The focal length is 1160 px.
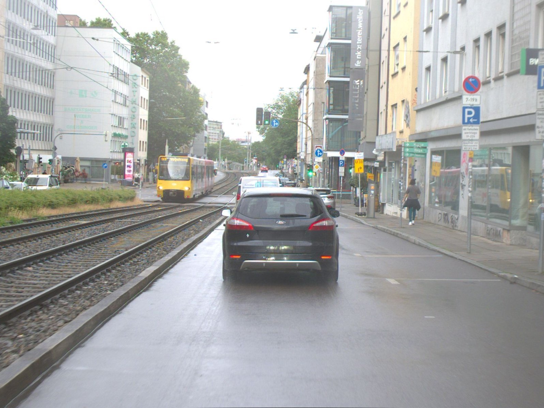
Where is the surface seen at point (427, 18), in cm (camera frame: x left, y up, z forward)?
(-680, 807, 5094)

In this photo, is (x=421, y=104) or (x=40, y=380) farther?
(x=421, y=104)

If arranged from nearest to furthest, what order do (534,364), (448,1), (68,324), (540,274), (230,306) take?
(534,364)
(68,324)
(230,306)
(540,274)
(448,1)

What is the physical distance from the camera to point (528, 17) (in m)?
28.5

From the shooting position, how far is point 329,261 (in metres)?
16.6

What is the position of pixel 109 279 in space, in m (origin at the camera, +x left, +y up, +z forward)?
(2.50, -1.16, 18.00)

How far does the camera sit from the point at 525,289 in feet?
58.7

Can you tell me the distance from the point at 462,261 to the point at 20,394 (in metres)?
16.4

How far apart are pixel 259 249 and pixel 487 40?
18.9 metres

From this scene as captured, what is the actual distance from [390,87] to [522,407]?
203 ft

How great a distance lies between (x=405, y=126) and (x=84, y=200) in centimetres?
1665

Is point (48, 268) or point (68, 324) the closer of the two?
point (68, 324)

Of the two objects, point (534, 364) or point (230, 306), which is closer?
point (534, 364)

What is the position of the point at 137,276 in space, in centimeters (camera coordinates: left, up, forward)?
(211, -113, 1827)

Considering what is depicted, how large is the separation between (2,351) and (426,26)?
42.4 meters

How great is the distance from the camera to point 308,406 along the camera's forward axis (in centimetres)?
808

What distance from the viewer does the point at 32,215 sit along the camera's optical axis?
40.4 metres

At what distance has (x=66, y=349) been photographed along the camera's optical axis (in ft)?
32.6

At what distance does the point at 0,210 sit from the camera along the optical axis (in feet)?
120

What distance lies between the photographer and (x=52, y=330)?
11.3 m

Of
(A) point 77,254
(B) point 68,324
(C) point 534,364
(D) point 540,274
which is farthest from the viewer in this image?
(A) point 77,254

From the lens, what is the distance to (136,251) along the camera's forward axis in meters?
26.5

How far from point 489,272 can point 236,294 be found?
627 centimetres
